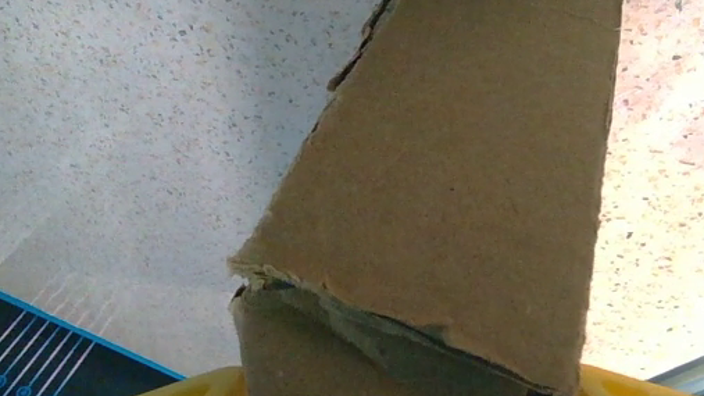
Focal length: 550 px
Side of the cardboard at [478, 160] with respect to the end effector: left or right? Right for the cardboard at [478, 160].
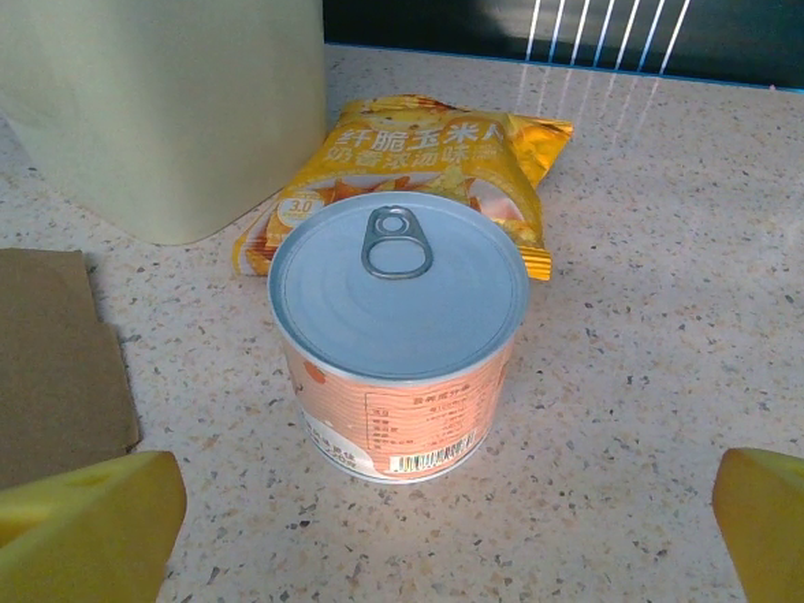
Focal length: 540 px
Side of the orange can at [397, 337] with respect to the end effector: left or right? Left for the orange can at [397, 337].
